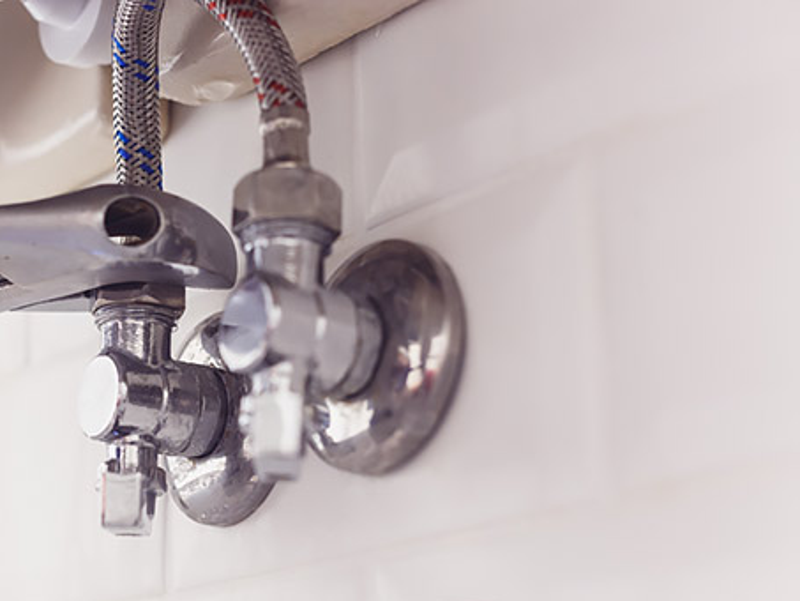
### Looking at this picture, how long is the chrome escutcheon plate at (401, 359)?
My estimate is 5.3 cm.

